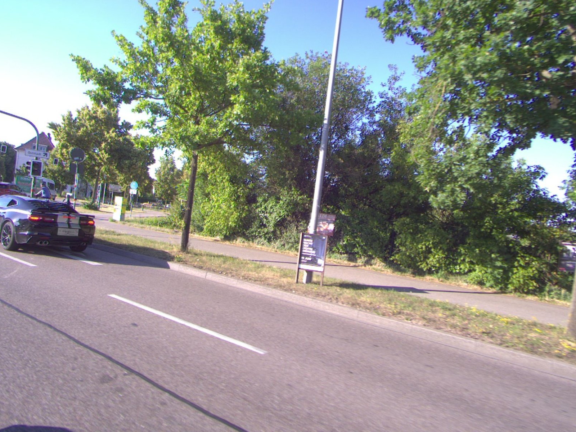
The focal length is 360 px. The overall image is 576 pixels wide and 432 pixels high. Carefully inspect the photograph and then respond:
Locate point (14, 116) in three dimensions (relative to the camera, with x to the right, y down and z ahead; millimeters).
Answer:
(-15634, -5493, 20483)

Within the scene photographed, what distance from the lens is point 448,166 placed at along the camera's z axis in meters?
8.48

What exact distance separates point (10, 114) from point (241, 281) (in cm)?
1948

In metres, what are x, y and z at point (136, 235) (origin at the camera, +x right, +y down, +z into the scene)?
(-6.76, 0.83, 15.87)

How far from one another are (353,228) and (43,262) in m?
10.0

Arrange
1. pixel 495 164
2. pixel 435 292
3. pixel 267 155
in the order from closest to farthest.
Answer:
pixel 495 164
pixel 435 292
pixel 267 155

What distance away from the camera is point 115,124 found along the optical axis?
108 feet

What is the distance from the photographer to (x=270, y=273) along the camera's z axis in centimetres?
979

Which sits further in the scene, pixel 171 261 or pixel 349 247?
pixel 349 247

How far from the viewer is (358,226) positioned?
45.1ft

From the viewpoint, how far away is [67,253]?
9.66m

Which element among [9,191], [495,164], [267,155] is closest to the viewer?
[495,164]

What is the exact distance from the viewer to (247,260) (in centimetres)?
1179

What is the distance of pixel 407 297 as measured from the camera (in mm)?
8687

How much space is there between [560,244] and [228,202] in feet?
43.1

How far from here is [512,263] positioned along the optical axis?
10.8 meters

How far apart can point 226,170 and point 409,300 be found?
10900mm

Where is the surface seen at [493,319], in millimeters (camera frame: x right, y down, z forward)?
(4352, 2104, 7467)

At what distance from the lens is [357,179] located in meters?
14.5

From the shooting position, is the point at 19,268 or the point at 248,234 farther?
the point at 248,234

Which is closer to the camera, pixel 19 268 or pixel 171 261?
pixel 19 268

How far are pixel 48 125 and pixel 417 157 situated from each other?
3199 cm

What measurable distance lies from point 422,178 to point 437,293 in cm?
306
